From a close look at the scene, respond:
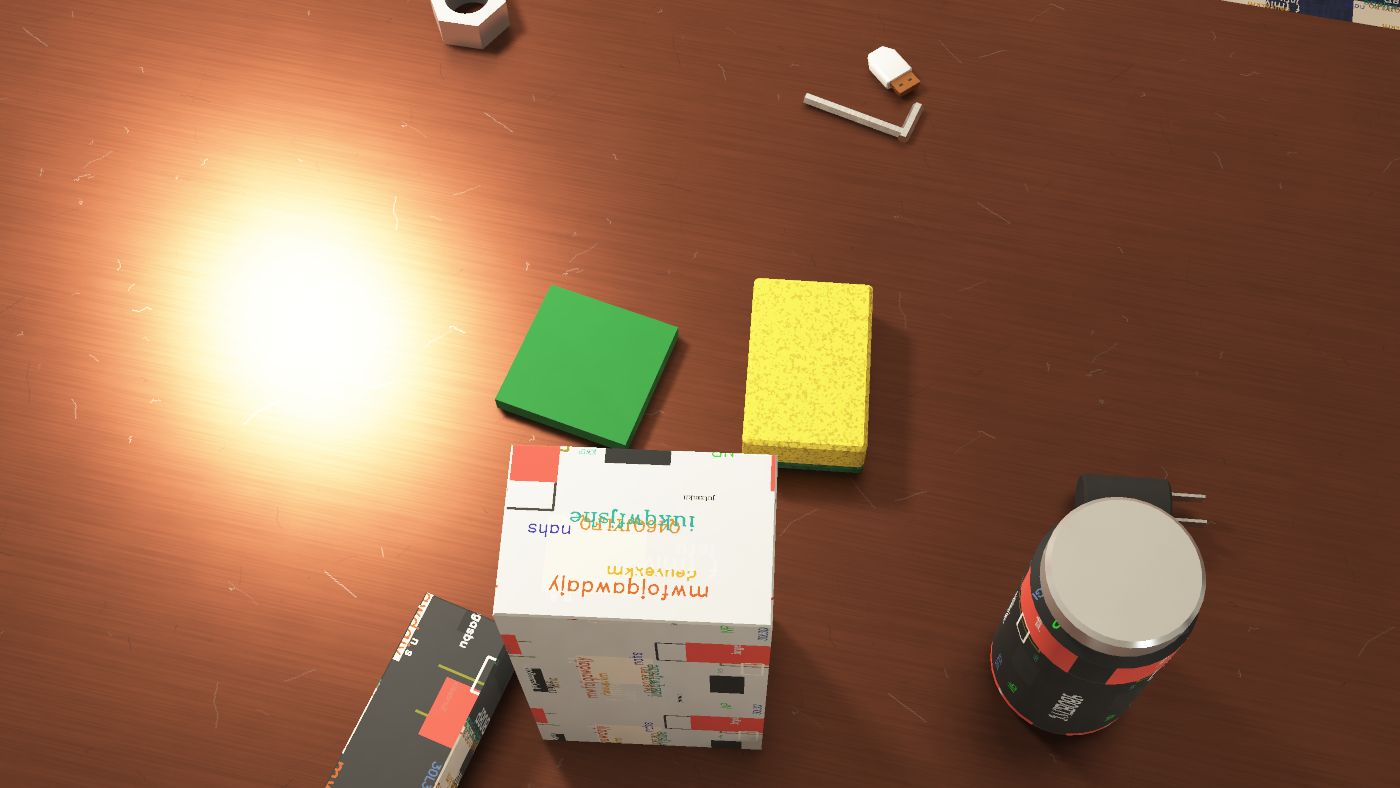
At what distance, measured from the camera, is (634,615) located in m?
0.565

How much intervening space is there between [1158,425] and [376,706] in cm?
39.6

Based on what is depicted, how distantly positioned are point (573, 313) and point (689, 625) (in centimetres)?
28.2

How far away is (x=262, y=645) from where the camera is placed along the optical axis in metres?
0.748

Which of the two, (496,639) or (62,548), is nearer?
(496,639)

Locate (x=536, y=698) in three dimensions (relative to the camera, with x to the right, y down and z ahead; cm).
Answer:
(-6.7, 12.5, 66.4)

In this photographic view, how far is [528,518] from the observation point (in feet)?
1.908

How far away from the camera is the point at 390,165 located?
0.864 m

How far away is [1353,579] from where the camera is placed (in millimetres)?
756

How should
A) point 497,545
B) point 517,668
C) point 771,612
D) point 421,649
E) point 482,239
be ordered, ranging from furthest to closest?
point 482,239 > point 497,545 > point 421,649 > point 517,668 > point 771,612

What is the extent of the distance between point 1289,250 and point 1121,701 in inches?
11.35

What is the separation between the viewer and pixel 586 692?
651 mm

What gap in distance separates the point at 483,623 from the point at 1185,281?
15.63 inches

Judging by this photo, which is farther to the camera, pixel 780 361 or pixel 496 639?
pixel 780 361

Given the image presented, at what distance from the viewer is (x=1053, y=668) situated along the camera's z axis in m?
0.653

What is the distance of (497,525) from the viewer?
2.536ft

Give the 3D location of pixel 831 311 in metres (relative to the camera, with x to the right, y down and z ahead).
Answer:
(0.064, -0.040, 0.790)

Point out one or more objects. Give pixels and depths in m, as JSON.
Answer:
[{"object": "sponge", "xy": [809, 374], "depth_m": 0.775}, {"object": "box", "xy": [640, 592], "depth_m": 0.569}]
